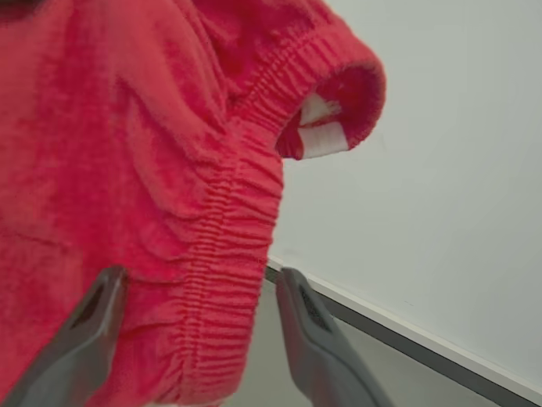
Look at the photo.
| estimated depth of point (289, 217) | 789mm. |
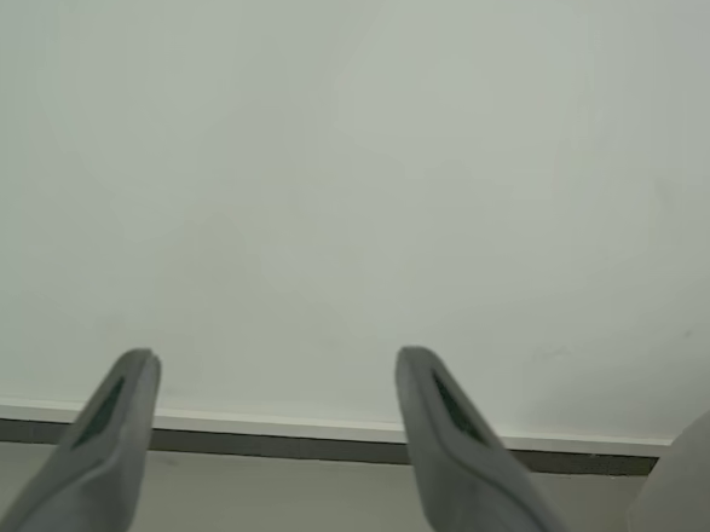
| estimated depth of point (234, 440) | 761mm. |
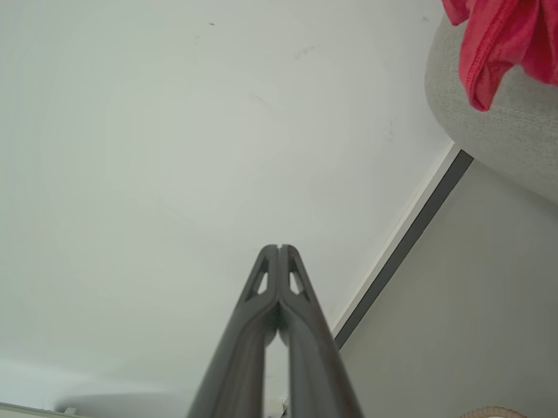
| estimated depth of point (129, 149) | 601mm. |
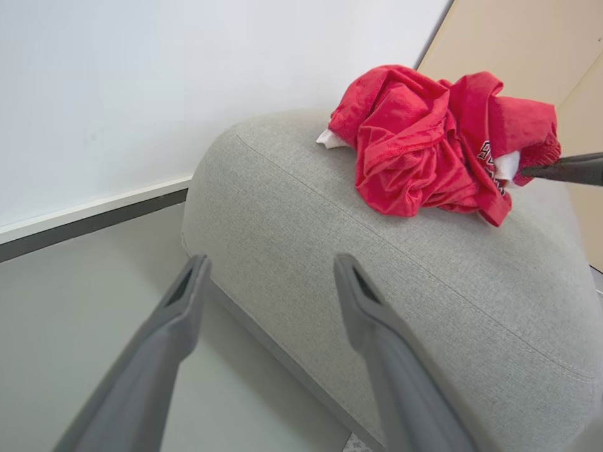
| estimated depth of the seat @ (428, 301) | 315mm. |
